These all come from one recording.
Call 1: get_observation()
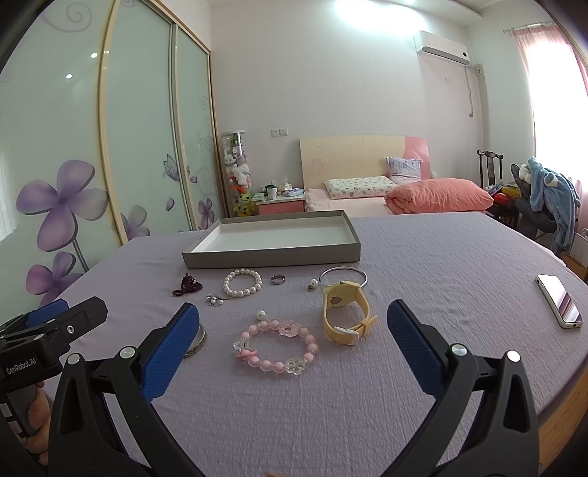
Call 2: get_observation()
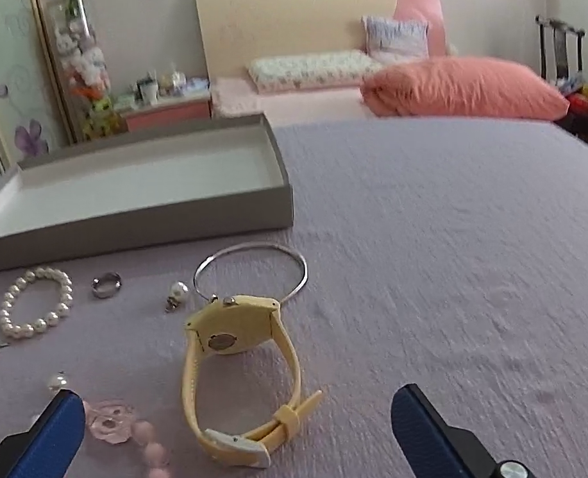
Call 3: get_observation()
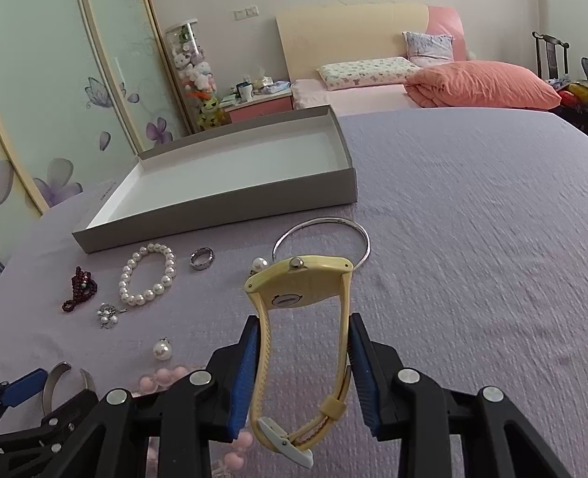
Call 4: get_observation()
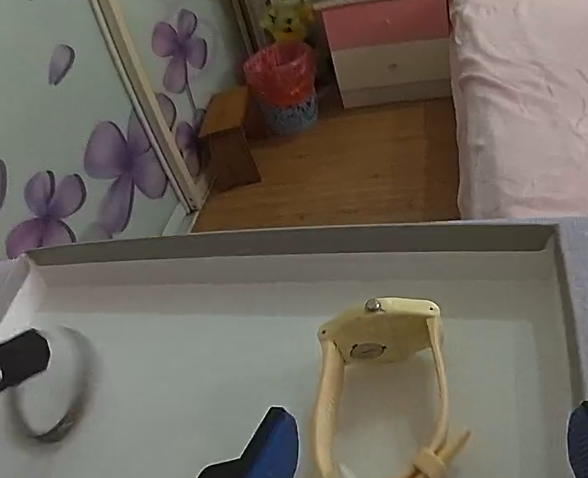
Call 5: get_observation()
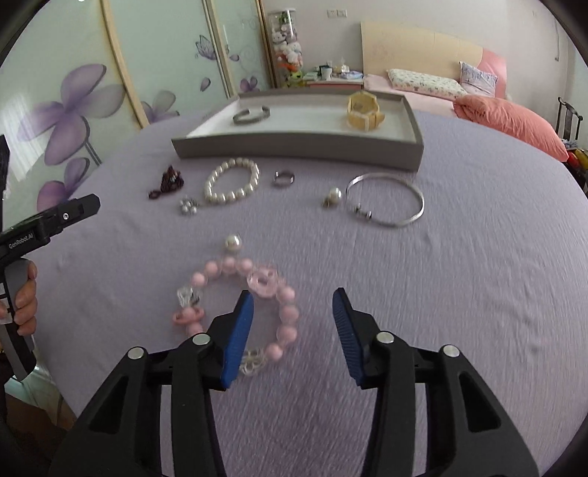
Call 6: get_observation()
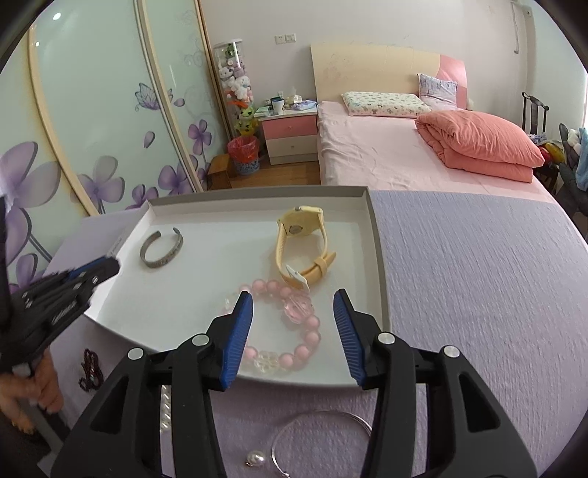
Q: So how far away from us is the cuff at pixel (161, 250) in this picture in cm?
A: In this image, the depth of the cuff at pixel (161, 250) is roughly 26.5 centimetres.
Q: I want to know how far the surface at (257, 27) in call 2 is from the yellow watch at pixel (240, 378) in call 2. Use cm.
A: The estimated distance from the yellow watch at pixel (240, 378) in call 2 to the surface at (257, 27) in call 2 is 220.0 centimetres.
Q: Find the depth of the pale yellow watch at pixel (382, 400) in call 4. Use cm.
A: The camera sees the pale yellow watch at pixel (382, 400) in call 4 at a depth of 19.5 centimetres.
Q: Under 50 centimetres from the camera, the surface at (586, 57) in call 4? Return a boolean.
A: False
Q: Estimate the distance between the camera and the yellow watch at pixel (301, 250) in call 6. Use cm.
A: The range from the camera to the yellow watch at pixel (301, 250) in call 6 is 23.4 centimetres.
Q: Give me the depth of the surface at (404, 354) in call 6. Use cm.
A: The range from the camera to the surface at (404, 354) in call 6 is 6.5 centimetres.
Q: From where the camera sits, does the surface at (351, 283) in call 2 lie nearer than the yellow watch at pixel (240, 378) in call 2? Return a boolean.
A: False
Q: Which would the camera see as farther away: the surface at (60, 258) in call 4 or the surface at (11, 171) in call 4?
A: Of the surface at (60, 258) in call 4 and the surface at (11, 171) in call 4, the more remote from the camera is the surface at (11, 171) in call 4.
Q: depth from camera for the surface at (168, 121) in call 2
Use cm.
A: The z-distance from the camera to the surface at (168, 121) in call 2 is 189.7 centimetres.
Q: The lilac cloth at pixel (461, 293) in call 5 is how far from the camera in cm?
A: The lilac cloth at pixel (461, 293) in call 5 lies at roughly 12.5 centimetres from the camera.
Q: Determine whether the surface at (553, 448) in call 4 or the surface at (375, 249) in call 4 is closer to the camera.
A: The nearer to the camera, of the surface at (553, 448) in call 4 and the surface at (375, 249) in call 4, is the surface at (553, 448) in call 4.
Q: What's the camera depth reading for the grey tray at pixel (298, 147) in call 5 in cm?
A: The grey tray at pixel (298, 147) in call 5 is at a depth of 23.3 centimetres.
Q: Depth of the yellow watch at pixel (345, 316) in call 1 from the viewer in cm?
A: The distance from the camera to the yellow watch at pixel (345, 316) in call 1 is 25.9 centimetres.
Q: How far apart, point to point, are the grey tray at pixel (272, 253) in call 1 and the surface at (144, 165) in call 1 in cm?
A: The straight-line distance between the grey tray at pixel (272, 253) in call 1 and the surface at (144, 165) in call 1 is 117.6 centimetres.
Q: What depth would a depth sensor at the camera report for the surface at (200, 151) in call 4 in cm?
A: The distance from the camera to the surface at (200, 151) in call 4 comes out to 174.2 centimetres.
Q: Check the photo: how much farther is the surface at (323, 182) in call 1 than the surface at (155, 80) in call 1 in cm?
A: The camera's distance to the surface at (323, 182) in call 1 is greater than its distance to the surface at (155, 80) in call 1 by 127.9 centimetres.
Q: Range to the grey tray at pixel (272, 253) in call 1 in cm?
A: The grey tray at pixel (272, 253) in call 1 lies at roughly 37.6 centimetres from the camera.
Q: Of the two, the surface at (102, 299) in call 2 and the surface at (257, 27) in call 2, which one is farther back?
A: From the camera's viewpoint, the farther of the surface at (102, 299) in call 2 and the surface at (257, 27) in call 2 is the surface at (257, 27) in call 2.
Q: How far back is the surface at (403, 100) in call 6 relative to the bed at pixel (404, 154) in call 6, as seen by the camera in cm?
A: Compared with the bed at pixel (404, 154) in call 6, the surface at (403, 100) in call 6 is farther from the lens by 38.7 centimetres.
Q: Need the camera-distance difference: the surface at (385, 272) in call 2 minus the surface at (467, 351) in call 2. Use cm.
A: The difference in camera distance, the surface at (385, 272) in call 2 minus the surface at (467, 351) in call 2, is 5.8 centimetres.
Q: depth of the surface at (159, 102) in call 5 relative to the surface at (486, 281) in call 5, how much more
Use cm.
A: Relative to the camera, the surface at (159, 102) in call 5 is deeper than the surface at (486, 281) in call 5 by 68.0 centimetres.
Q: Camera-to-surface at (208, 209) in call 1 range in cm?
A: The camera sees the surface at (208, 209) in call 1 at a depth of 195.9 centimetres.
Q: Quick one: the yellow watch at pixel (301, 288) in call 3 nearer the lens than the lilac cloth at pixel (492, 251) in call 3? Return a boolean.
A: True
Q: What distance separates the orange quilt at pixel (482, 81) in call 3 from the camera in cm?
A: The orange quilt at pixel (482, 81) in call 3 is at a depth of 88.8 centimetres.
